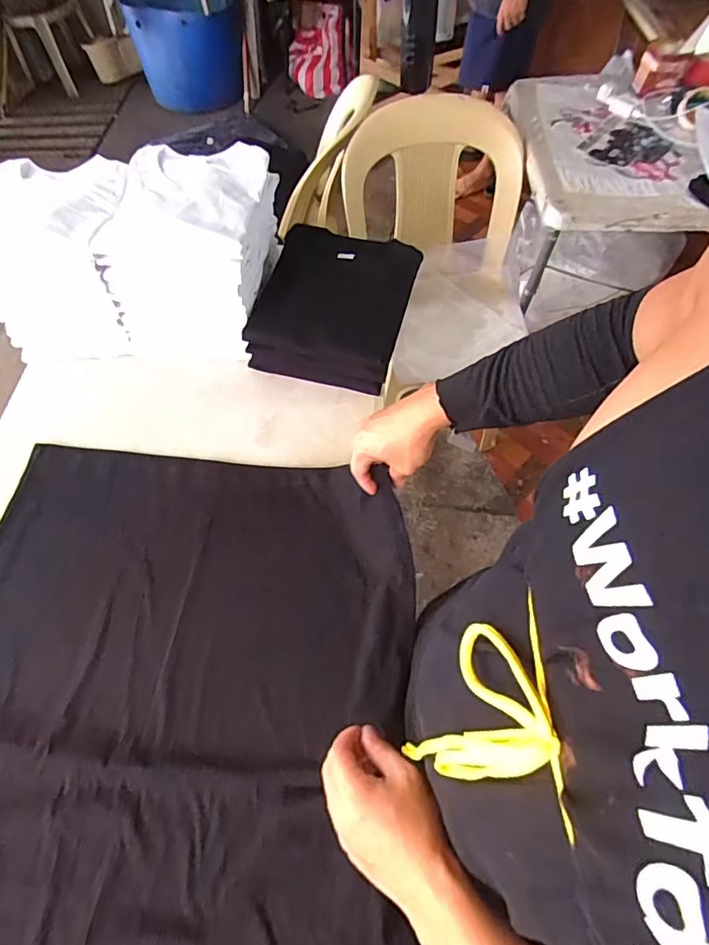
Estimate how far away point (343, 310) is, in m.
0.754
